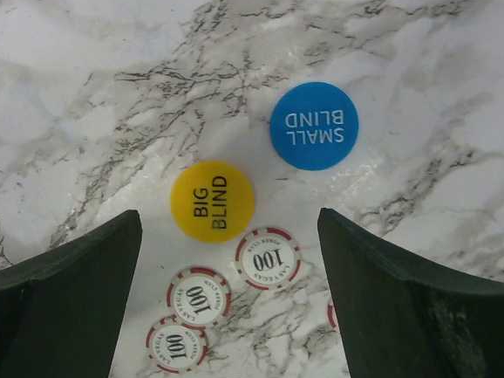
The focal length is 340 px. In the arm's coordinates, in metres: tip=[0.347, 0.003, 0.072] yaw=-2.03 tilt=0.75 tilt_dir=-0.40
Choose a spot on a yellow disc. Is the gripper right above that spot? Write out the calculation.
Yellow disc: pixel (212, 201)
Going straight down, the gripper lands at: (238, 194)
Offset right in the image ~ -0.016 m
Offset up in the image ~ -0.004 m
Image right, in the arm's axes = (cos(yaw), sin(yaw)) = (cos(-2.03), sin(-2.03)) = (-0.443, -0.896)
Image up, in the arm's axes = (-sin(yaw), cos(yaw)) = (0.896, -0.443)
Move = offset right * image right + offset up * image up = -0.016 * (-0.443, -0.896) + (-0.004) * (0.896, -0.443) = (0.004, 0.016) m
Target = tip + move = (0.347, 0.003) + (0.004, 0.016) = (0.351, 0.019) m
Distance to move = sqrt(0.004**2 + 0.016**2) = 0.016 m
Lined up (within 0.02 m)? 0.016 < 0.02, so yes
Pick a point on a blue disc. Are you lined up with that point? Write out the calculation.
Blue disc: pixel (314, 125)
Going straight down, the gripper lands at: (238, 194)
Offset right in the image ~ 0.044 m
Offset up in the image ~ 0.041 m
Image right, in the arm's axes = (cos(yaw), sin(yaw)) = (cos(-2.03), sin(-2.03)) = (-0.443, -0.896)
Image up, in the arm's axes = (-sin(yaw), cos(yaw)) = (0.896, -0.443)
Move = offset right * image right + offset up * image up = 0.044 * (-0.443, -0.896) + 0.041 * (0.896, -0.443) = (0.017, -0.058) m
Target = tip + move = (0.347, 0.003) + (0.017, -0.058) = (0.364, -0.055) m
Distance to move = sqrt(0.017**2 + (-0.058)**2) = 0.060 m
Lined up (within 0.02 m)? 0.060 >= 0.02, so no
